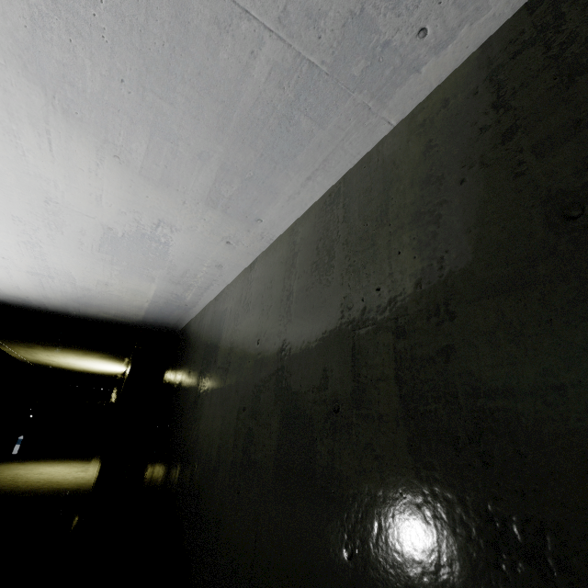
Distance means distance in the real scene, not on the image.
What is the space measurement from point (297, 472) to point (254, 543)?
1.77ft

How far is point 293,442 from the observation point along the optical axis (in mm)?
1533

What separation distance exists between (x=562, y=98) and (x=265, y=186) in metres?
1.55

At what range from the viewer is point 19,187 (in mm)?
2270

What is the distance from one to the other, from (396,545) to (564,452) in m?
0.58

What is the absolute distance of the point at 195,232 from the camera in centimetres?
264

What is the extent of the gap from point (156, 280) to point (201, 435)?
1.92 meters

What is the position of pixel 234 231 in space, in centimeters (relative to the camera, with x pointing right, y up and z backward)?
(-52, 55, -256)

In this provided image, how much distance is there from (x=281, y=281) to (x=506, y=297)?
5.09 ft

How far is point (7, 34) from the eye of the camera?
133 centimetres

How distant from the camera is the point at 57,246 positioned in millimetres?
3062

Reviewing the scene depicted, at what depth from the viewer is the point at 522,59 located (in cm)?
103

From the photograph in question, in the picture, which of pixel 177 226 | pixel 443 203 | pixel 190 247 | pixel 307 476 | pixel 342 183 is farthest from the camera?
pixel 190 247

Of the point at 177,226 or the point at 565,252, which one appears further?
the point at 177,226

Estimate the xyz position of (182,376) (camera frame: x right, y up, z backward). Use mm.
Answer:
(-1614, -1189, -4250)

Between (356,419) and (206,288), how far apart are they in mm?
2929

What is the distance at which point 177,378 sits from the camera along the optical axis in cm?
447

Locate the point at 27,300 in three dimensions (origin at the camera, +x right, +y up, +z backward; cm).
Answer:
(-432, -11, -476)

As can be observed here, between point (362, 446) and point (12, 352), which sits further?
point (12, 352)

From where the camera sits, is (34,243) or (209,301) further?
(209,301)

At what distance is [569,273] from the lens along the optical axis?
745mm

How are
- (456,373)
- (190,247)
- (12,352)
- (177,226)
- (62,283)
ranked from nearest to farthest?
(456,373)
(177,226)
(190,247)
(62,283)
(12,352)

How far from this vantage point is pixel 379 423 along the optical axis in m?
1.11
